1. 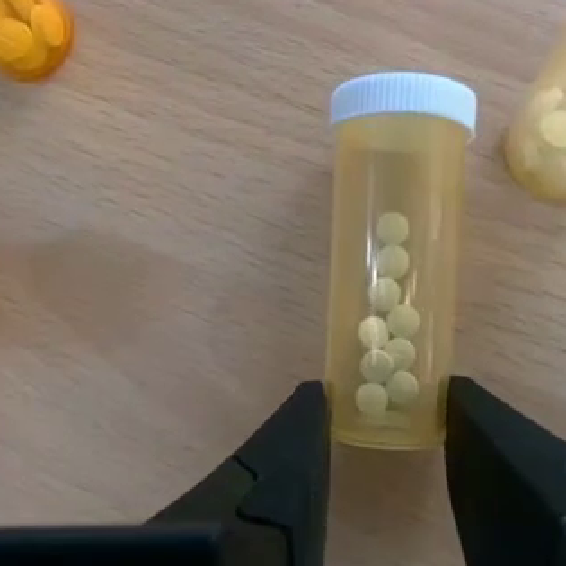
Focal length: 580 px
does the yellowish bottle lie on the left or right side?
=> Right.
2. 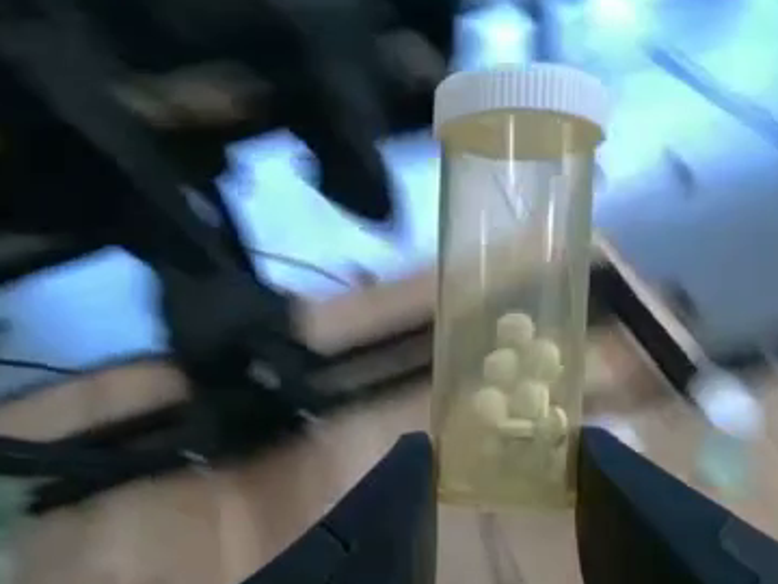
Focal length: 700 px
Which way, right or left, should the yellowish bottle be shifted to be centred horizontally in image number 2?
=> Left.
